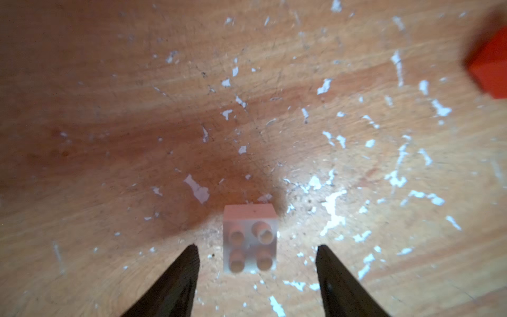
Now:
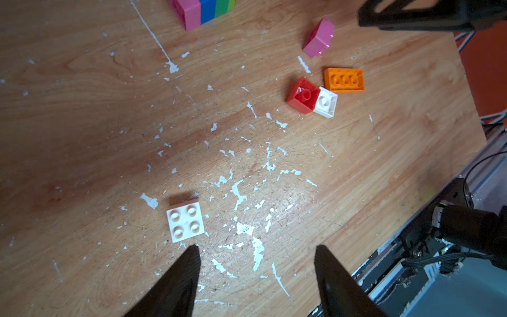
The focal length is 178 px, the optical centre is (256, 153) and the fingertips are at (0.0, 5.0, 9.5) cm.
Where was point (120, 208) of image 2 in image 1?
[153, 190]
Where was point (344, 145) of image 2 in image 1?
out of view
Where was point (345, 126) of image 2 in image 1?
out of view
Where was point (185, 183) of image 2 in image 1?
[256, 175]
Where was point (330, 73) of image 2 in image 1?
out of view
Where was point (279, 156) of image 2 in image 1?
[416, 165]
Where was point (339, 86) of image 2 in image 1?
out of view
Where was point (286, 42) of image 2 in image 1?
out of view
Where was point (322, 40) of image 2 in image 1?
out of view
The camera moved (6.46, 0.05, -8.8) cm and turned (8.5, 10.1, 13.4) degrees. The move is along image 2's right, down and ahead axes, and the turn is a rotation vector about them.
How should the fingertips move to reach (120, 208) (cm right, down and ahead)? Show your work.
In image 1: (153, 190)
Lens distortion: small
Corrected for the turn = (153, 190) rotated by (-8.5, -10.1, -13.4) degrees = (116, 257)
Shift in y = 257 - 208 = 49 px
Pixels from centre = 257 - 153 = 104 px
Depth = (focal length * move down - pixels from centre * move ahead) / shift = (178 * 0.05 - 104 * (-8.8)) / 49 = (8.9 - (-915.2)) / 49 = 924.1 / 49 = 18.9 cm
Right of the camera ~ -14.5 cm
Down from the camera ~ 5.5 cm
Offset = (right, down, depth) - fingertips = (-14.5, 5.5, 18.9) - (0.0, 5.0, 9.5) = (-14.5, 0.5, 9.4) cm
Would closing now pinch that exact spot? no
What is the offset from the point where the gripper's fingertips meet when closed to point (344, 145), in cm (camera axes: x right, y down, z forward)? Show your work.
In image 1: out of view, so can't triangulate
Depth ~ 27.0 cm
Right of the camera = (x - centre x) * depth / focal length = (344 - 256) * 27.0 / 178 = 13.3 cm
Down from the camera = (y - centre y) * depth / focal length = (145 - 153) * 27.0 / 178 = -1.2 cm
Offset = (right, down, depth) - fingertips = (13.3, -1.2, 27.0) - (0.0, 5.0, 9.5) = (13.3, -6.2, 17.5) cm
Would closing now pinch that exact spot? no
